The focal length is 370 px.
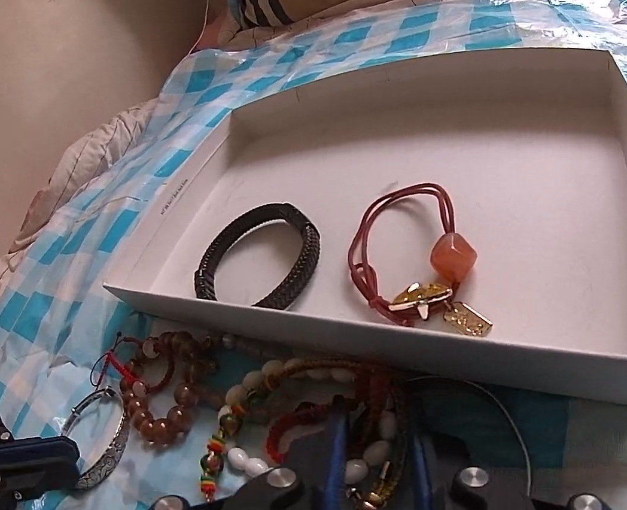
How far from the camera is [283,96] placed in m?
0.272

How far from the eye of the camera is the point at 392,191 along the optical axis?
0.183 meters

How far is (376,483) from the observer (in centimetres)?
9.5

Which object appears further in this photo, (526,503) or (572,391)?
(572,391)

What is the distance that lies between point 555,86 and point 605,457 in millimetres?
194

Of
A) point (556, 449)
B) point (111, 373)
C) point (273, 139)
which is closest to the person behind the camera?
point (556, 449)

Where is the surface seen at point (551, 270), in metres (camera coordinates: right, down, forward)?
(0.087, 0.003, 0.115)

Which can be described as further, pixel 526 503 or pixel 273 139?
pixel 273 139

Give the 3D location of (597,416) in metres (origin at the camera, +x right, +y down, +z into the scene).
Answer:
(0.083, 0.045, 0.076)

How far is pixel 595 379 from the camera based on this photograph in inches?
2.75

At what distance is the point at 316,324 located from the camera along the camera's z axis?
0.368 ft

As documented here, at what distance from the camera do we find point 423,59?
200mm

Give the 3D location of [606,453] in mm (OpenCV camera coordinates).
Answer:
(82, 54, 68)

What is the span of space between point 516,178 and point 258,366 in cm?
14.5

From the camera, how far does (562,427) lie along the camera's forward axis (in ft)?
0.267

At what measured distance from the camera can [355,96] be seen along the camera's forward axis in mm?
243

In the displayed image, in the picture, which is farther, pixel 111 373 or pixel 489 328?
pixel 111 373

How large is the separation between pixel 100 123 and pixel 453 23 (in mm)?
866

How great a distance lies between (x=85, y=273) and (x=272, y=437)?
298 millimetres

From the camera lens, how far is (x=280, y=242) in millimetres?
201

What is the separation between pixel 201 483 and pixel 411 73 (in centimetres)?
24.7

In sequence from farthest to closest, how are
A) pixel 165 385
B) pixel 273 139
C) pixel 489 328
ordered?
pixel 273 139
pixel 165 385
pixel 489 328

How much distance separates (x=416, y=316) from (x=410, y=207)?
0.204 feet
